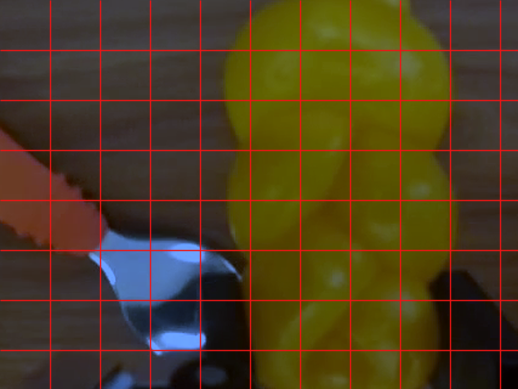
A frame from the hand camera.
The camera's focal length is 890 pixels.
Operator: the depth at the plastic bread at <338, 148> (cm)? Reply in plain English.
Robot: The plastic bread at <338, 148> sits about 14.7 cm away.
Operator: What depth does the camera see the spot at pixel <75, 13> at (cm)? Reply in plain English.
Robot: 22.0 cm, roughly.
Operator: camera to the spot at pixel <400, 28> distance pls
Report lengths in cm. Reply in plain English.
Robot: Its depth is about 14.9 cm.
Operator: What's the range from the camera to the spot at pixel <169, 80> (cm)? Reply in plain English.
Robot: Estimated at 22.4 cm.
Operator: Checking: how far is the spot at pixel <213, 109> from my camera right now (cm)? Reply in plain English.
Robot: It's about 22.6 cm away.
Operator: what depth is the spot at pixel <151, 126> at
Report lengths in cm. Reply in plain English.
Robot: I'd estimate 22.7 cm.
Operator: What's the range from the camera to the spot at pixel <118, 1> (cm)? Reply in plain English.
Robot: Close to 21.9 cm.
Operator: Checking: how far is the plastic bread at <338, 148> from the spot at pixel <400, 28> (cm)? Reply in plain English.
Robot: Estimated: 2.2 cm.
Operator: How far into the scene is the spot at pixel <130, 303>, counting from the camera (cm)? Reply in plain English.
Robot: Roughly 23.1 cm from the viewpoint.
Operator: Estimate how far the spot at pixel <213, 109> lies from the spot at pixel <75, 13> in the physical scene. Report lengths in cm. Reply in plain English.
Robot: My estimate is 4.2 cm.
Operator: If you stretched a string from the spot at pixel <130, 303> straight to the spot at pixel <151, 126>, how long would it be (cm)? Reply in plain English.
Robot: Estimated: 4.6 cm.
